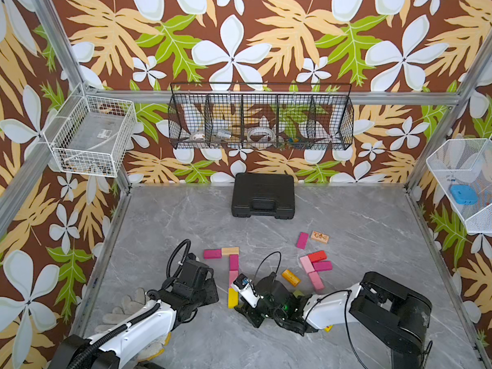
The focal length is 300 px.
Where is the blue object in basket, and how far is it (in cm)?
(461, 194), 83.7 cm
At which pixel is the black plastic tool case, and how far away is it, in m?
(280, 187), 1.169 m
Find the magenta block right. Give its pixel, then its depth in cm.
(318, 265), 102.6 cm
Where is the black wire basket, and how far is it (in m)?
(222, 115), 1.008 m
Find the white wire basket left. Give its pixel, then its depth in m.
(87, 135), 0.864 m
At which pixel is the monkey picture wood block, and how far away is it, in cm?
(316, 235), 105.9 cm
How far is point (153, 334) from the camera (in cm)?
56.3
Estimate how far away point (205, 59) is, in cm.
87.6
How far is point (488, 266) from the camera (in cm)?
84.4
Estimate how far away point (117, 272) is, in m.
0.981
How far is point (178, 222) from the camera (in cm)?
111.3
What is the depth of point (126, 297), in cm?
92.2
